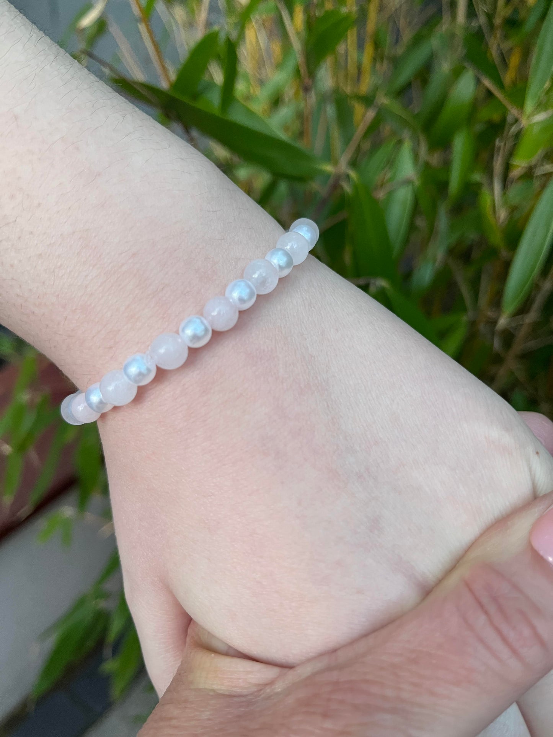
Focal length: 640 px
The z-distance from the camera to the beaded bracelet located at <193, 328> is 13.8 centimetres.
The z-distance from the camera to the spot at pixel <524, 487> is 14.4 centimetres.
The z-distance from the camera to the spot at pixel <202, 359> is 14.4 centimetres.
